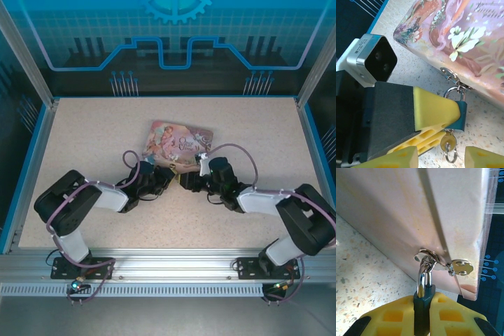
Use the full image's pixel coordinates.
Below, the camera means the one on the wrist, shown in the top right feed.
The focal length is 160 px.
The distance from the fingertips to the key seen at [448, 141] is 3 centimeters.
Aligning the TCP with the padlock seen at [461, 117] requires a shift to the right.
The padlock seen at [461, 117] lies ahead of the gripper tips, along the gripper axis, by 4 centimeters.
